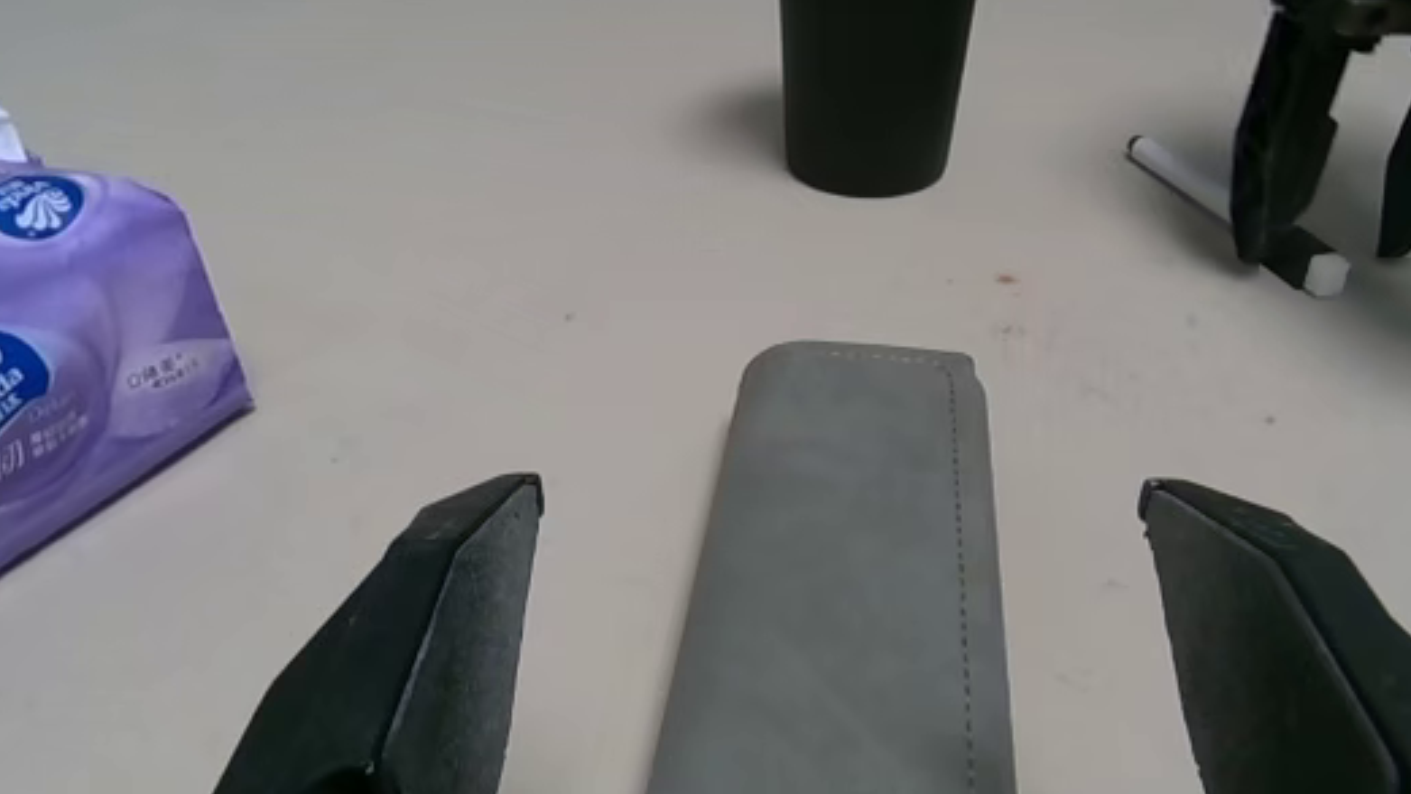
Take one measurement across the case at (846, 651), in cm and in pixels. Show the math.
Physical size: about 5.7 cm
Opposite edges: (678, 651), (1006, 651)
Size in the image = 1006 - 678 = 328 px
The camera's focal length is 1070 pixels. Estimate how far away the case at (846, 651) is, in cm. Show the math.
Distance from the camera = focal length * physical size / size in the image = 1070 * 5.7 / 328 = 18.6 cm
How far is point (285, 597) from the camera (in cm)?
22.3
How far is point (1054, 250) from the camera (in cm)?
34.5
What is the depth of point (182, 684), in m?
0.205
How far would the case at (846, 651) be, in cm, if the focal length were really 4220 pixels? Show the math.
Distance from the camera = focal length * physical size / size in the image = 4220 * 5.7 / 328 = 73.3 cm
